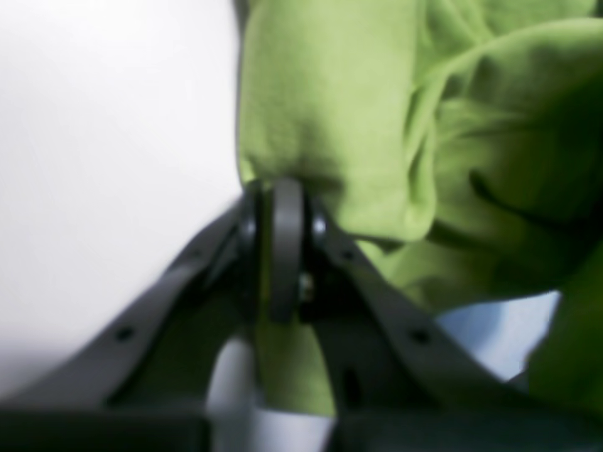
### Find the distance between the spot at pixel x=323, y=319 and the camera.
approximately 0.091m

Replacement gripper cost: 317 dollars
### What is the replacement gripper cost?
317 dollars

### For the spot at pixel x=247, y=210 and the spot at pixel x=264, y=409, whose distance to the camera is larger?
the spot at pixel x=264, y=409

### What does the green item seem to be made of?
It seems to be made of soft fabric.

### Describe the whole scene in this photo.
A close-up, blurry view shows a folded, rumpled piece of green cloth on a pale, whitish surface. The dark fingers of a gripper reach up from the bottom edge and meet at the cloth. The right side of the cloth is in shadow.

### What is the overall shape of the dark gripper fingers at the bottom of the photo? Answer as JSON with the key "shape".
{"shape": "long and tapering toward the tips"}

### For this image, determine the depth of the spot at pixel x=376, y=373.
approximately 0.067m

